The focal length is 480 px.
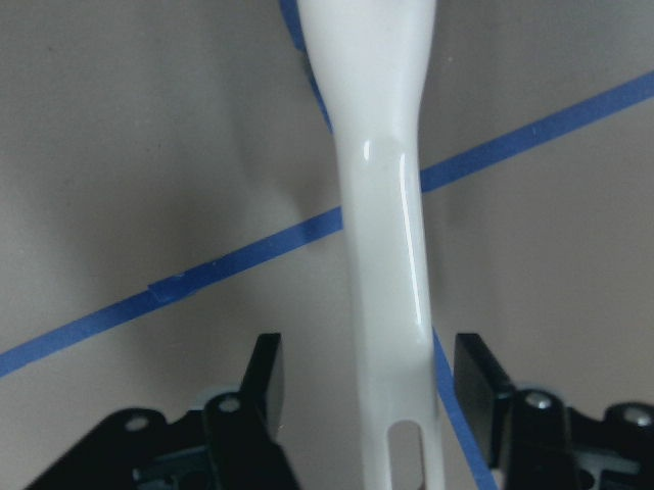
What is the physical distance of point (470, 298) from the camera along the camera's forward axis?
22.0 cm

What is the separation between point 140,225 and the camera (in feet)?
0.64

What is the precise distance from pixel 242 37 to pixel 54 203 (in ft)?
0.33

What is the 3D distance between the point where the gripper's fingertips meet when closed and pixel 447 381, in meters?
0.09

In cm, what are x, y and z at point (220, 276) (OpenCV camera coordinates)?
(-5.0, 1.4, 20.7)

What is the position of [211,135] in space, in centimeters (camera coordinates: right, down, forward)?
(-4.8, -4.2, 18.6)

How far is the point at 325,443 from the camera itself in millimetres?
243

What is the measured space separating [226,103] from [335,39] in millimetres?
74

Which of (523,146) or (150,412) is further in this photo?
(523,146)

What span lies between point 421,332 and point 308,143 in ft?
0.30

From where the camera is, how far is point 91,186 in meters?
0.19

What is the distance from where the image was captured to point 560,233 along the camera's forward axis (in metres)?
0.21

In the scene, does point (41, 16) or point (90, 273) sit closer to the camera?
point (41, 16)

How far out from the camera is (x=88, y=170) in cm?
18.7

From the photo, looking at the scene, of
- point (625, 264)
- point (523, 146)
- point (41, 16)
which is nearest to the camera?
point (41, 16)

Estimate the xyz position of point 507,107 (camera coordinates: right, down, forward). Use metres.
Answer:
(0.069, -0.054, 0.191)

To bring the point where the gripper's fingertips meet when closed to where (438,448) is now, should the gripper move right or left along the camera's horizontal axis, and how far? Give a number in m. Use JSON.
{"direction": "right", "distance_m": 0.019}

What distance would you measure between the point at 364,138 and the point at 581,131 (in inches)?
4.65

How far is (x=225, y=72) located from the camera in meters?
0.18

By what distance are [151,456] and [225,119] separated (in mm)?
126

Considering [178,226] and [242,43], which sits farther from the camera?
[178,226]

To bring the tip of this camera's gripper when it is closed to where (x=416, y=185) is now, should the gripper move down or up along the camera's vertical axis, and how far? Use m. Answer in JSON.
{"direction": "up", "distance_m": 0.055}

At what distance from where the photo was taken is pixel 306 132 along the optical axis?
0.19 metres

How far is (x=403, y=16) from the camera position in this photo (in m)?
0.12

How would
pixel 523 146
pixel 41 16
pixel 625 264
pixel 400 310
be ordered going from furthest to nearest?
pixel 625 264 > pixel 523 146 > pixel 41 16 > pixel 400 310

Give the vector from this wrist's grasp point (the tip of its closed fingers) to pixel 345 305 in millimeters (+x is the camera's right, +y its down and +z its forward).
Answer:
(-7, -11, 57)

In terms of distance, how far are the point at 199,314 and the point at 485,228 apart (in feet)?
0.43
